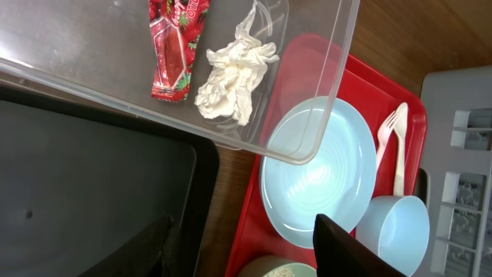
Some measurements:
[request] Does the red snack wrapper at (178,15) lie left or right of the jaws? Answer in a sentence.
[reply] To grasp the red snack wrapper at (178,15), the jaws have to slide left.
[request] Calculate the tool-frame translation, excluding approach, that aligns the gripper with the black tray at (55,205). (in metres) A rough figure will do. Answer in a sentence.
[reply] To center the black tray at (55,205) on the tool axis, the gripper moves 0.15 meters left and 0.06 meters down.
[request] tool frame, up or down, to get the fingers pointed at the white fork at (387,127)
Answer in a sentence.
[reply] For pointing at the white fork at (387,127), the required vertical shift in the end effector's frame is down.
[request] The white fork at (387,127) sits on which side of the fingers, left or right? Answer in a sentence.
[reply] For alignment with the white fork at (387,127), the direction of travel is right.
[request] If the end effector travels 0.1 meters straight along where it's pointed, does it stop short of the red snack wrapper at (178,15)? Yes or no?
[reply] Yes
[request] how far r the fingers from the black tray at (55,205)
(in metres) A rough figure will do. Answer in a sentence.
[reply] Right now, the black tray at (55,205) is 0.19 meters from the gripper tips.
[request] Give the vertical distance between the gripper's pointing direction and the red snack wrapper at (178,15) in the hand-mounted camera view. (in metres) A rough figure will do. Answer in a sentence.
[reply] In the end effector frame, the vertical misalignment between the approach axis and the red snack wrapper at (178,15) is 0.07 meters up.
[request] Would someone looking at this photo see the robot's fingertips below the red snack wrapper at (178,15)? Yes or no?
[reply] Yes.
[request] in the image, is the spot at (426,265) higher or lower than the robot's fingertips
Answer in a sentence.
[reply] In the image, the spot at (426,265) appears lower than the robot's fingertips.
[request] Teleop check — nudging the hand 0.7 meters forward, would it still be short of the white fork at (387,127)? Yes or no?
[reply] No
